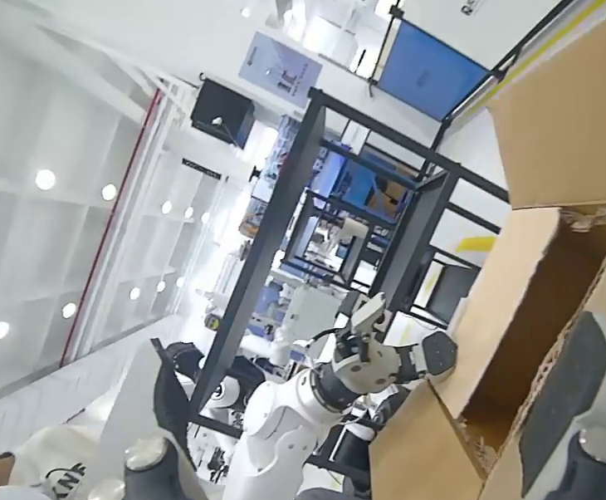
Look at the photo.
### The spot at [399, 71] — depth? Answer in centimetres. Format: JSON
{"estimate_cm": 354}

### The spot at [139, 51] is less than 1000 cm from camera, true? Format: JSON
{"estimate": true}

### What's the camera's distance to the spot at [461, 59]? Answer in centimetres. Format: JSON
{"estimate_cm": 302}

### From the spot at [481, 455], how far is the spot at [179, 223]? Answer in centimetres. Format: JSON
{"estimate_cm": 572}

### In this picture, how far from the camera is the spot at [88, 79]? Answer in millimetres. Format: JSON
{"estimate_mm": 4955}

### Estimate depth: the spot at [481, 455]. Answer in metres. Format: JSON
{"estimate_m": 0.30}

